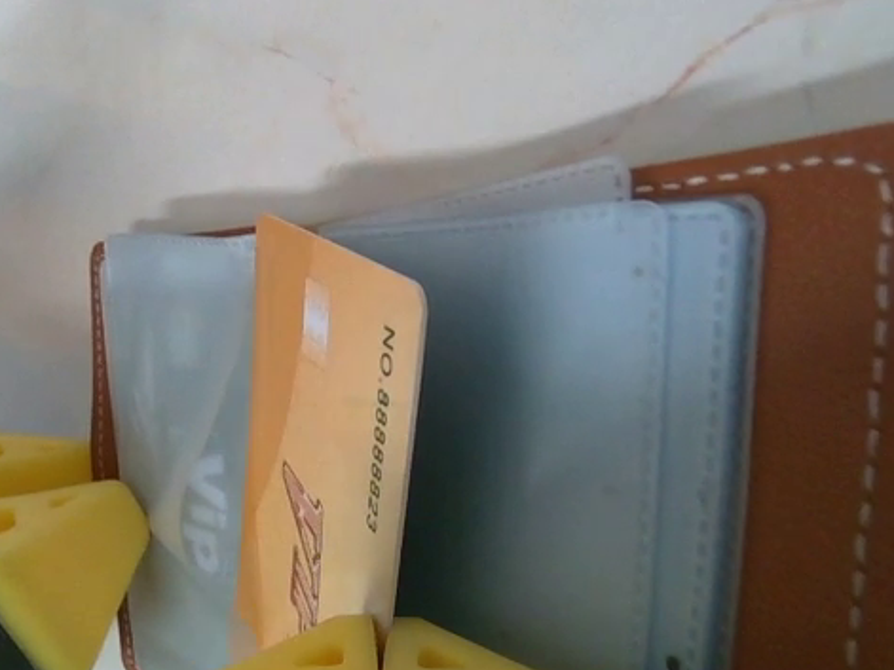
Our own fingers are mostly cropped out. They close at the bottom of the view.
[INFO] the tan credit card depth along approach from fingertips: 20 millimeters
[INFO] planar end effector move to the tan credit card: left: 6 millimeters, then up: 38 millimeters
